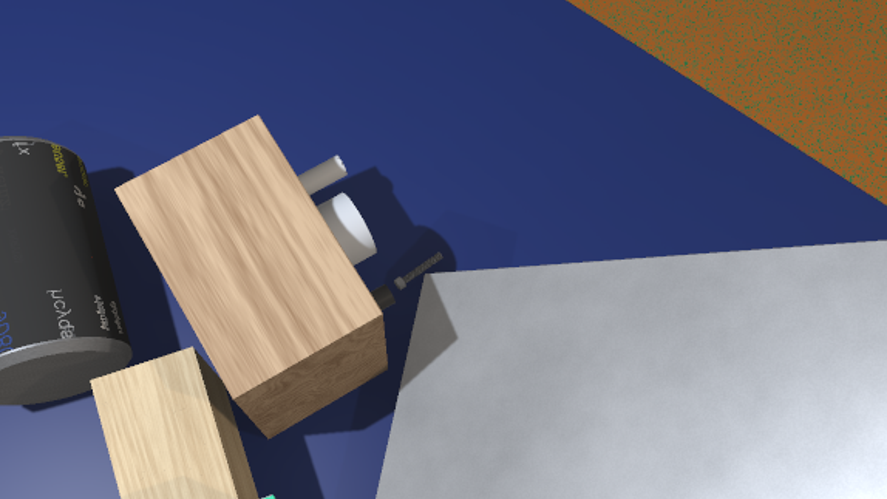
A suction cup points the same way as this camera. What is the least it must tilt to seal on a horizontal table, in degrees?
21

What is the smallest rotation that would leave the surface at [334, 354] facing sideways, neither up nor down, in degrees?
0

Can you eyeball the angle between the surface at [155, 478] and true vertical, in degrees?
90

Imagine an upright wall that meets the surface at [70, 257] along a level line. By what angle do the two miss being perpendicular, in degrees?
47

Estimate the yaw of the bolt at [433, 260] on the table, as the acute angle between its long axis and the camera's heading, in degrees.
48

